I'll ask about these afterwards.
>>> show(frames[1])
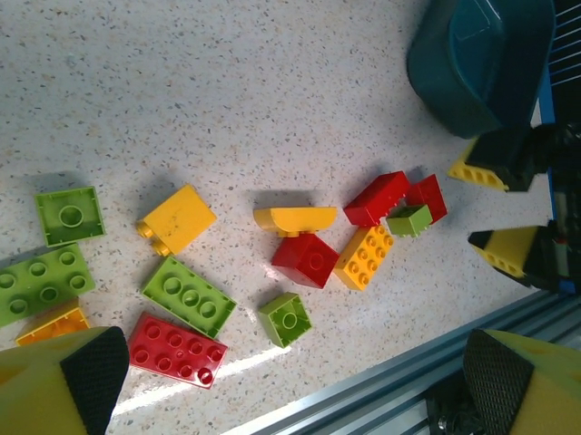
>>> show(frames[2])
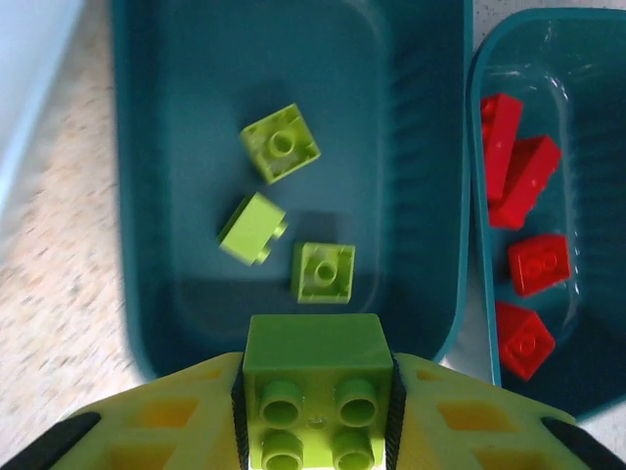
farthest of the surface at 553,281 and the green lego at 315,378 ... The surface at 553,281.
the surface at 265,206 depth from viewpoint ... 0.196m.
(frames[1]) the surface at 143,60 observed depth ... 0.257m.
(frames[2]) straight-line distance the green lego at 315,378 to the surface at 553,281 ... 0.261m.
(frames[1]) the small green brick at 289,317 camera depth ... 0.289m.
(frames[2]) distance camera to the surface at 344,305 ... 0.247m.
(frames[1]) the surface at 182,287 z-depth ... 0.253m.
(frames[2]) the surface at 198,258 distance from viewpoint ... 0.217m.
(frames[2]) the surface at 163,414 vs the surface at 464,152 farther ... The surface at 464,152.
